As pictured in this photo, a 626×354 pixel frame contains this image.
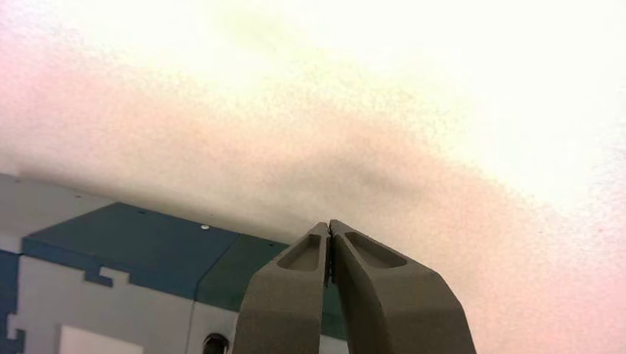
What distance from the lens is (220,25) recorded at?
22.5 cm

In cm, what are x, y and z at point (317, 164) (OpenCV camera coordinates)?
(0.7, -1.0, 23.5)

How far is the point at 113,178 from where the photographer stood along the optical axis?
9.99 inches

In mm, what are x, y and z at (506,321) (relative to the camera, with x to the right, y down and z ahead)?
(153, 110, 240)

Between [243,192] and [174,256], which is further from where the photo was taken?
[243,192]

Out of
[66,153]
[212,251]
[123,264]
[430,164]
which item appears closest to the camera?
[123,264]

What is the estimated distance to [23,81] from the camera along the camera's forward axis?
0.811ft

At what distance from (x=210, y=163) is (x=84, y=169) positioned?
0.353 feet

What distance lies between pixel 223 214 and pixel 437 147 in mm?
170

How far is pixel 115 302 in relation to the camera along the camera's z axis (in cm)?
17.2

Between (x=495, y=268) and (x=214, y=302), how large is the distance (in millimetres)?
203

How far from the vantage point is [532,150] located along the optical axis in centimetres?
21.8

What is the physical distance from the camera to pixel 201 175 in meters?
0.245

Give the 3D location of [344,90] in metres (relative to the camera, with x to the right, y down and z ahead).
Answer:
(0.026, -0.063, 0.224)

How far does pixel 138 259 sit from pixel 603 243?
0.310 metres

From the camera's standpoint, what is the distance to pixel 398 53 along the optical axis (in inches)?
8.53

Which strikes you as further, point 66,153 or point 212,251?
point 66,153

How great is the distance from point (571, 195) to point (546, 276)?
6.3 cm

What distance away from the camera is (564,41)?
206mm

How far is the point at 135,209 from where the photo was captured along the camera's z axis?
0.764 feet

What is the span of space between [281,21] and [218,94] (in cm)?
7.0

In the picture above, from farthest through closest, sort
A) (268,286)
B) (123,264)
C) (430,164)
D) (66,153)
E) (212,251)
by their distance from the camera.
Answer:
(66,153)
(430,164)
(212,251)
(123,264)
(268,286)

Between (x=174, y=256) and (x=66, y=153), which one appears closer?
(x=174, y=256)
